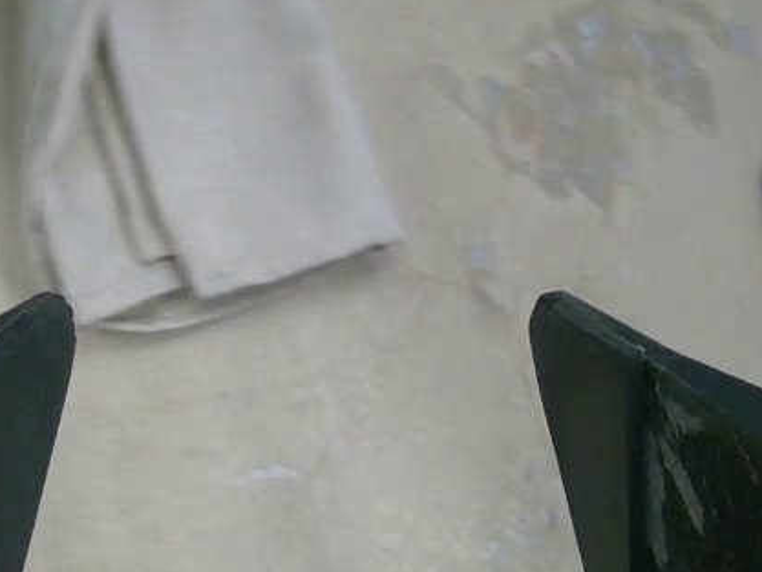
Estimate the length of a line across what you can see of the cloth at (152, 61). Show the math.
True span ≈ 13.1 cm
Edge pixels: (28, 107), (315, 2)
Span in the image = sqrt((315 - 28)^2 + (107 - 2)^2) = 306 px
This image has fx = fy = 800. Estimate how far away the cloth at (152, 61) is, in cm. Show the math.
Distance = focal length * true span / span in the image = 800 * 13.1 / 306 = 34.2 cm
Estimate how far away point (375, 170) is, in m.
0.337
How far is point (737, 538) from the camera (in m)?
0.079
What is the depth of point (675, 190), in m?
0.403
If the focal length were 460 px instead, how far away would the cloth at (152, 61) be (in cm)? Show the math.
Distance = focal length * true span / span in the image = 460 * 13.1 / 306 = 19.7 cm
